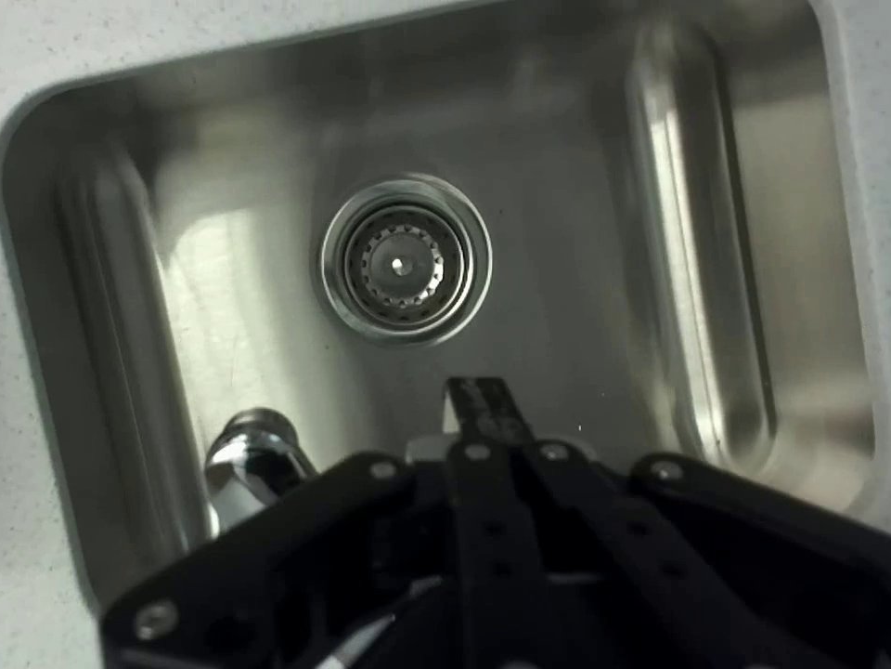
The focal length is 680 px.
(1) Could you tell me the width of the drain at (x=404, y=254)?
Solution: about 11.5 centimeters
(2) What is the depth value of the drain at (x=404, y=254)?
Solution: about 47.7 centimeters
